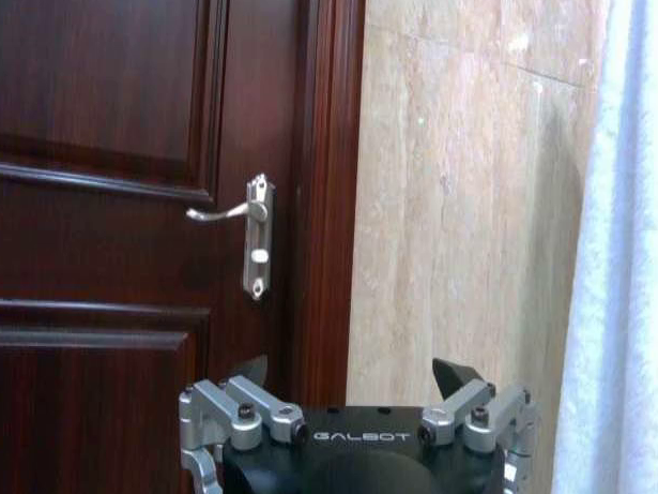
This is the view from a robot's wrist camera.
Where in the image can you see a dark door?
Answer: 115,204
